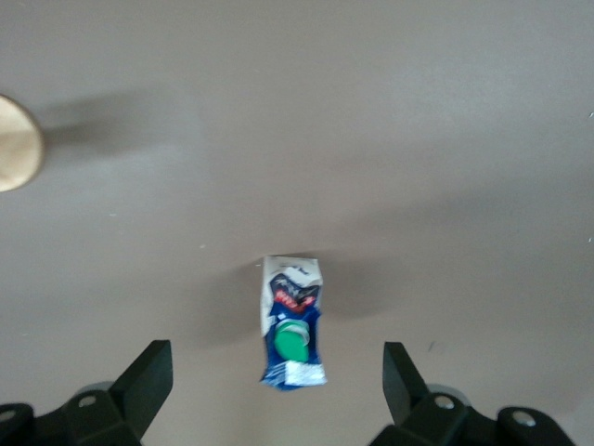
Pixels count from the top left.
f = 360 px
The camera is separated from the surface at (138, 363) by 128 millimetres.
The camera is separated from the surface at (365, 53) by 469 millimetres.
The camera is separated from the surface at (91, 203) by 490 millimetres.
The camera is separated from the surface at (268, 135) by 484 millimetres.
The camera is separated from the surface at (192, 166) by 487 millimetres.
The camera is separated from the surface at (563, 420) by 611 millimetres.
